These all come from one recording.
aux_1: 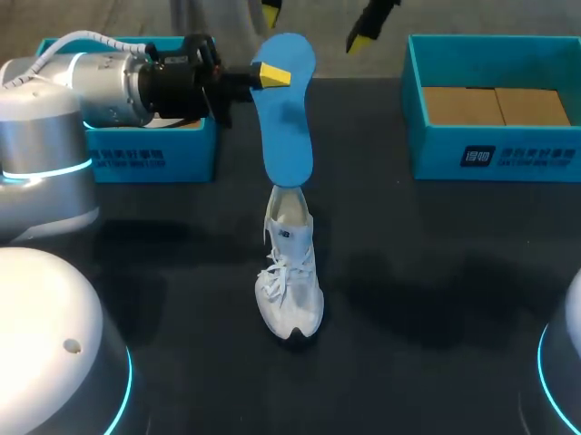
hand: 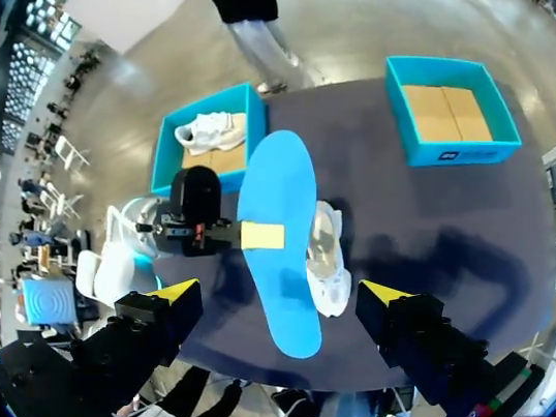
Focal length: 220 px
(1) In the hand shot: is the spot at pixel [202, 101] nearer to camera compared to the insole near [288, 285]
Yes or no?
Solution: No.
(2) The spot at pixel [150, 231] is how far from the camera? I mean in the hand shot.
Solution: 9.4 inches.
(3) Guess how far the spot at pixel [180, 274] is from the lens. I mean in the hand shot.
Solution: 28.1 inches.
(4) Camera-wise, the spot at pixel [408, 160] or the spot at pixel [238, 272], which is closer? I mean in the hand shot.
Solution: The spot at pixel [408, 160].
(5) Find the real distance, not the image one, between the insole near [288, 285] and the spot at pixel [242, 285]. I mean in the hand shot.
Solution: 18.2 inches.
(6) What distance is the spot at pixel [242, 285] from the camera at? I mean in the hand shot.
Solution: 24.6 inches.
